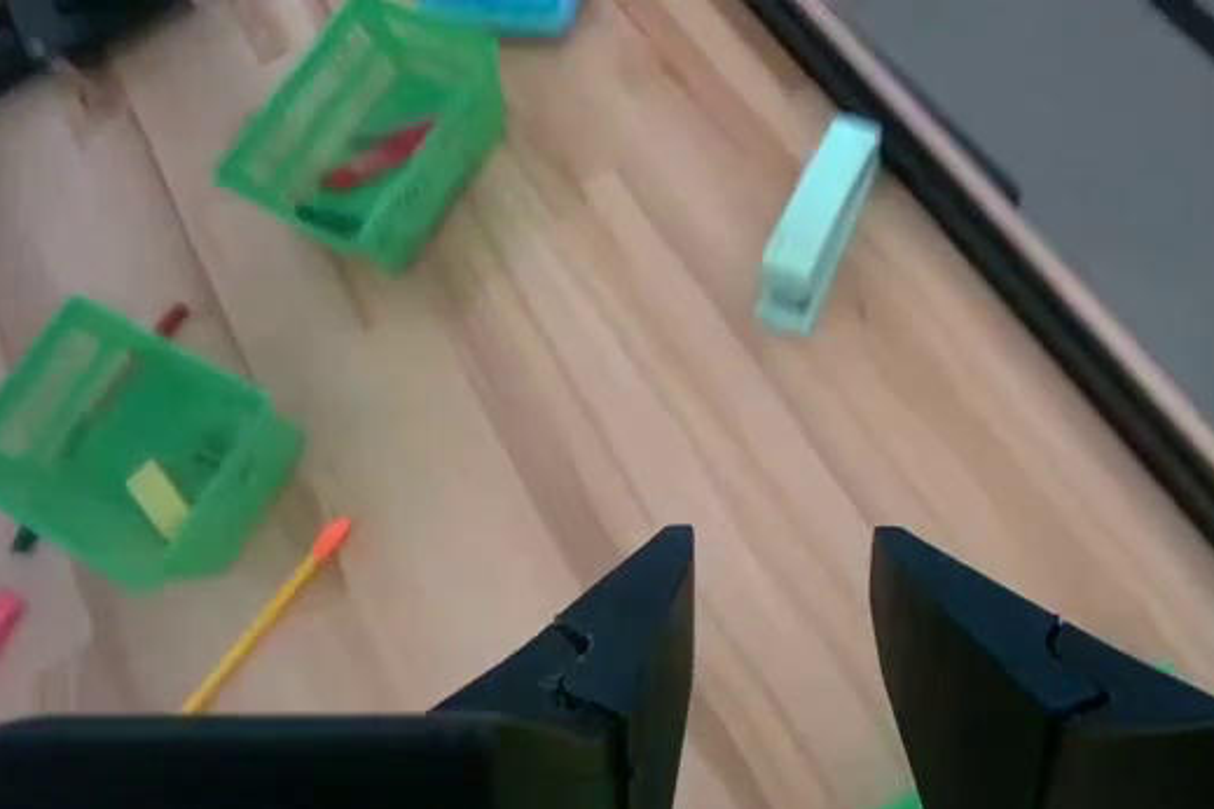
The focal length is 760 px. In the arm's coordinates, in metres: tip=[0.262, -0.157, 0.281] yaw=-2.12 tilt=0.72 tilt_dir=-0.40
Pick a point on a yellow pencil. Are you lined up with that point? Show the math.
Yellow pencil: at (333, 536)
Going straight down, the gripper lands at: (814, 660)
Error right in the image ≈ -0.261 m
Error up in the image ≈ 0.066 m
Image right, in the arm's axes = (cos(yaw), sin(yaw)) = (cos(-2.12), sin(-2.12)) = (-0.522, -0.853)
Image up, in the arm's axes = (-sin(yaw), cos(yaw)) = (0.853, -0.522)
Move = error right × image right + error up × image up = -0.261 × (-0.522, -0.853) + 0.066 × (0.853, -0.522) = (0.193, 0.188) m
Target = tip + move = (0.262, -0.157) + (0.193, 0.188) = (0.455, 0.031) m
Length of the move = √(0.193² + 0.188²) = 0.269 m
Lined up (within 0.02 m)? 0.269 ≥ 0.02, so no
